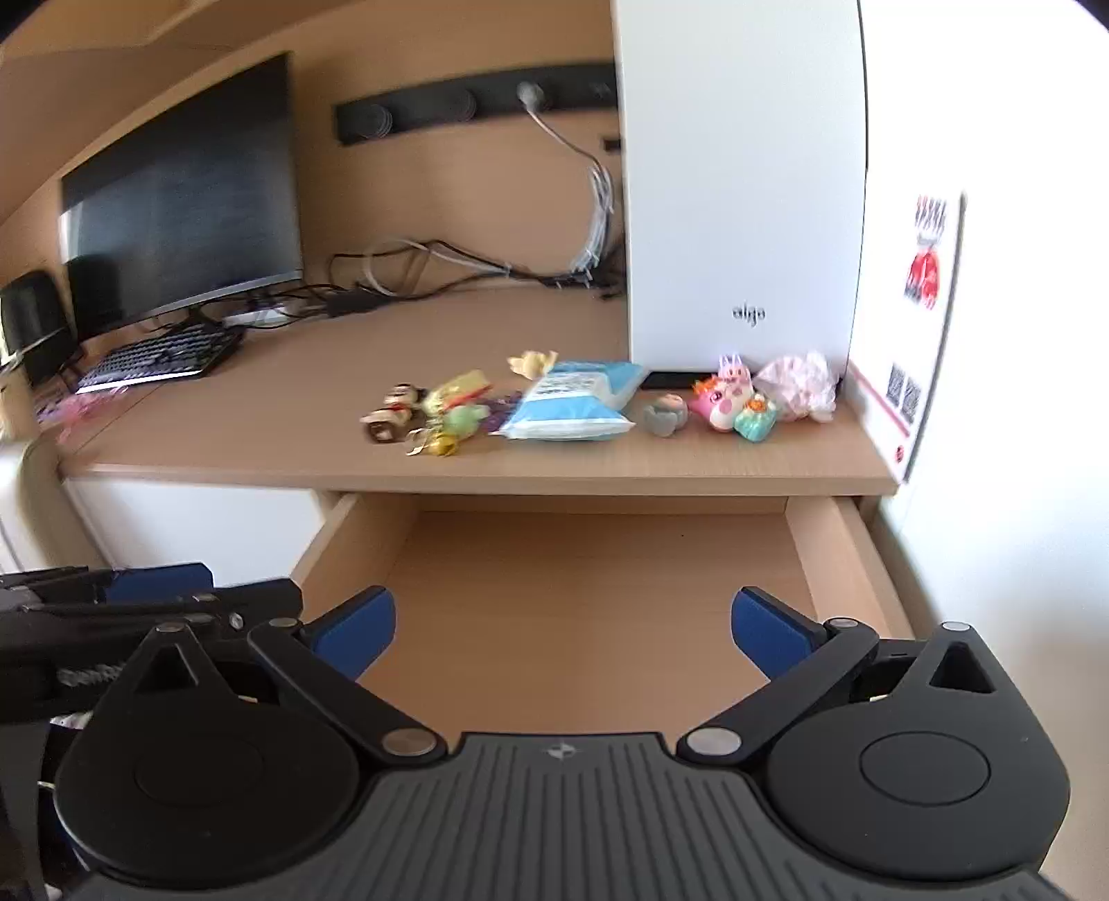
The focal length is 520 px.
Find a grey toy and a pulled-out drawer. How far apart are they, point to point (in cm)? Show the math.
Grey toy: at (662, 413), depth ≈ 37.4 cm
Pulled-out drawer: at (842, 553), depth ≈ 31.6 cm
Offset across the image ≈ 15.4 cm
Depth offset = 37.4 - 31.6 = 5.8 cm
Total distance = √(offset across the image² + depth offset²) = √(15.4² + 5.8²) = 16.5 cm
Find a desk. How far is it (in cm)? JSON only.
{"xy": [276, 443], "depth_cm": 40.7}
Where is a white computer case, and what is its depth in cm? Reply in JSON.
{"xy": [742, 180], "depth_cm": 32.8}
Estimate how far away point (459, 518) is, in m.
0.482
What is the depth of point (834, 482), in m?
0.333
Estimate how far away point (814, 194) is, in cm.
32.0
